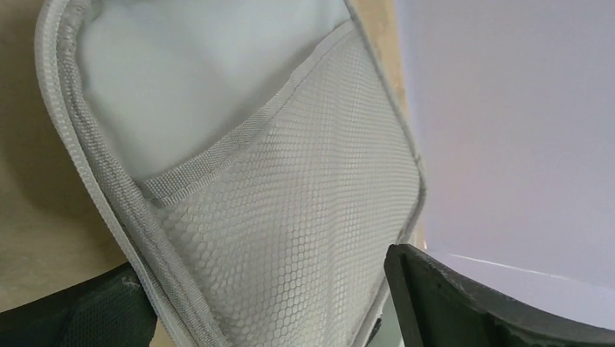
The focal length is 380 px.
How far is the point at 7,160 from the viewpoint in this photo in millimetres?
136

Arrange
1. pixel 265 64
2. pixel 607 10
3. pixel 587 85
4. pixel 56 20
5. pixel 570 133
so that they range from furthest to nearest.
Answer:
pixel 570 133, pixel 587 85, pixel 607 10, pixel 265 64, pixel 56 20

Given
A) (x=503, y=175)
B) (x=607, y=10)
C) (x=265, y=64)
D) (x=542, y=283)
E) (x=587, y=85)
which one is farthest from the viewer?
(x=542, y=283)

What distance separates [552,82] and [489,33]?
11.8 cm

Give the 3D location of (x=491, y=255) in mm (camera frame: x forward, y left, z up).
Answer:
(976, -483, -218)

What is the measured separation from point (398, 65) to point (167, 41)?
44.9cm

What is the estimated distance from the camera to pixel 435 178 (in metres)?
0.802

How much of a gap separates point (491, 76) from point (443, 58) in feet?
0.245

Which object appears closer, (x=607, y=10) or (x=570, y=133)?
(x=607, y=10)

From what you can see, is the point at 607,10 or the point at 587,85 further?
the point at 587,85

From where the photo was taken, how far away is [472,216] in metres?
0.866

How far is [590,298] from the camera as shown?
2.918ft

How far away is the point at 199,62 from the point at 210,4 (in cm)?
3.3

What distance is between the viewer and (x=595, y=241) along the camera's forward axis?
2.516 feet

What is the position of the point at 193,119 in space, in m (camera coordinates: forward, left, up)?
(0.173, 0.052, 0.024)

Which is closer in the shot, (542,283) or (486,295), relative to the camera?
(486,295)

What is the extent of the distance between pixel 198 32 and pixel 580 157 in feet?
2.167

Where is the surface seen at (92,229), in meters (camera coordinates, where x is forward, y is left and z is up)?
(0.168, 0.098, -0.026)

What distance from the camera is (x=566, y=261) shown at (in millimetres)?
864

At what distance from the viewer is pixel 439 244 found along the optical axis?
104.2 centimetres

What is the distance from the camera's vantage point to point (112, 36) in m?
0.146

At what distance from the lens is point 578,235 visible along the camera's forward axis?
2.547ft

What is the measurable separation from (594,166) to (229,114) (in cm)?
66.9
